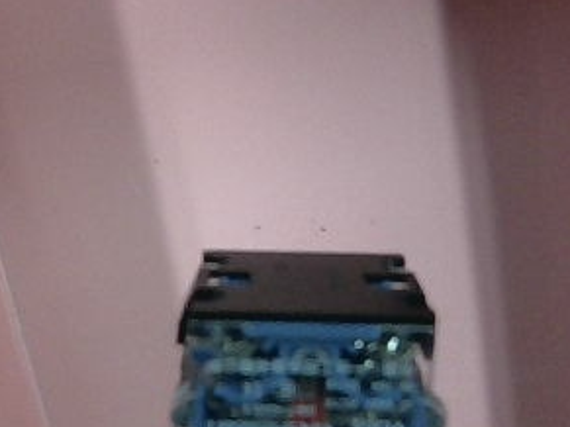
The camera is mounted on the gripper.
### Tell me the distance from the viewpoint to the point at column 392, row 237. (Unit: cm) Leave out the unit.
30.5

### the depth at the point at column 61, row 194 in cm? Leave out the unit.
29.0

### Tell me if the point at column 51, row 296 is beyond 14 centimeters from the camera.
yes

